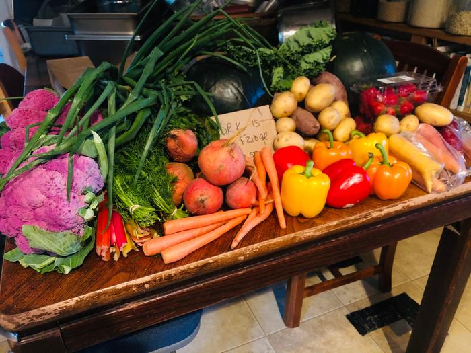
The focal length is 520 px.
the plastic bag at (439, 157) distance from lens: 1.17 m.
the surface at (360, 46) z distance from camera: 1.44 m.
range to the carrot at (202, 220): 1.04 m.
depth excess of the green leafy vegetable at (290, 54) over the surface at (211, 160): 0.31 m.
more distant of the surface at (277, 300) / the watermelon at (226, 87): The surface at (277, 300).
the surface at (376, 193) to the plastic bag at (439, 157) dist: 0.19 m.
